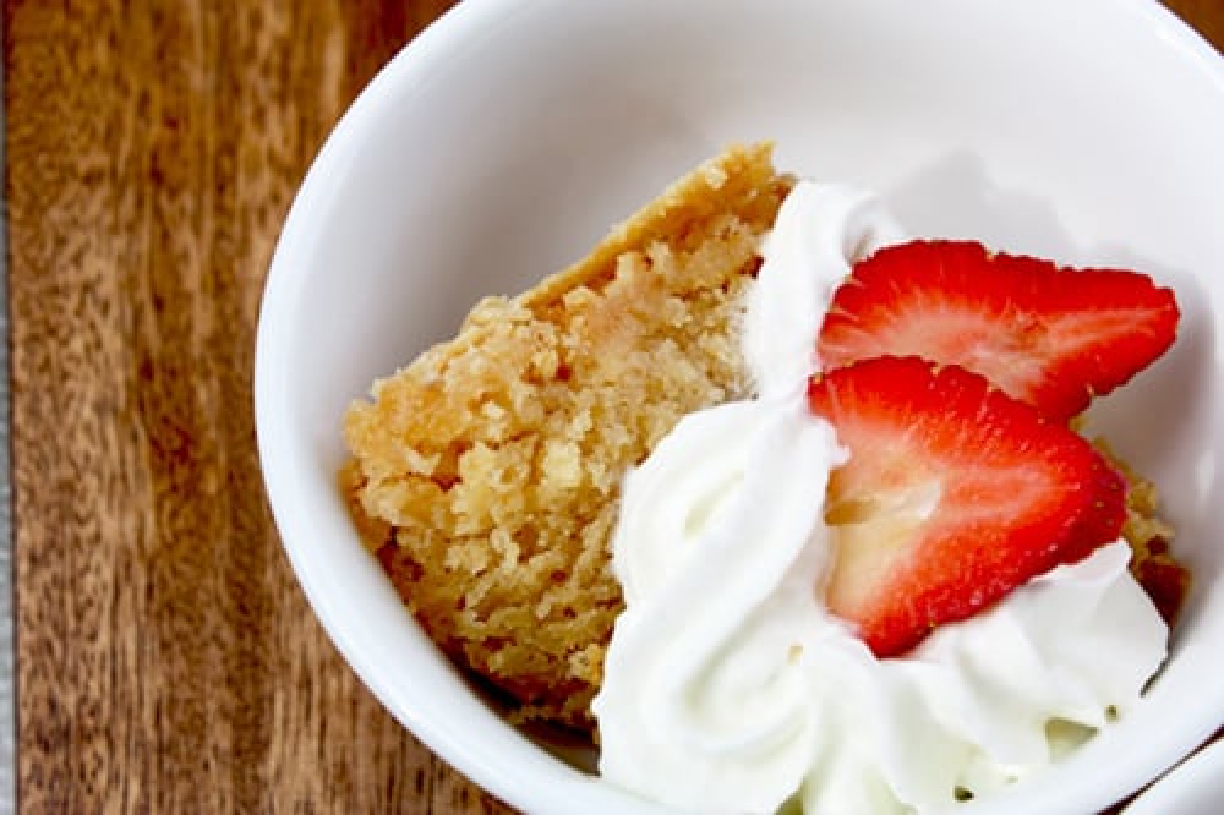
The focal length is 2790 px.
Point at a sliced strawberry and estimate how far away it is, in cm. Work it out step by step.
Position in the image: (1002, 319)
Edges: (833, 302), (1173, 338)
Apparent size = √((1173 - 833)² + (338 - 302)²) = 342 px
Real size ≈ 3.6 cm
Distance = focal length · real size / apparent size = 2790 · 3.6 / 342 = 29.4 cm
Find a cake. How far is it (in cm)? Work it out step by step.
Position in the image: (569, 439)
Edges: (378, 556), (789, 189)
Apparent size = √((789 - 378)² + (556 - 189)²) = 551 px
Real size ≈ 5.9 cm
Distance = focal length · real size / apparent size = 2790 · 5.9 / 551 = 29.9 cm
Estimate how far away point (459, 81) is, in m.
0.31
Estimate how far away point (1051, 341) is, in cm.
29.3
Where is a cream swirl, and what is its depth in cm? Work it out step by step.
Position in the image: (772, 635)
Edges: (698, 414), (953, 801)
Apparent size = √((953 - 698)² + (801 - 414)²) = 463 px
Real size ≈ 4.7 cm
Distance = focal length · real size / apparent size = 2790 · 4.7 / 463 = 28.3 cm
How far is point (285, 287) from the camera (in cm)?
29.7
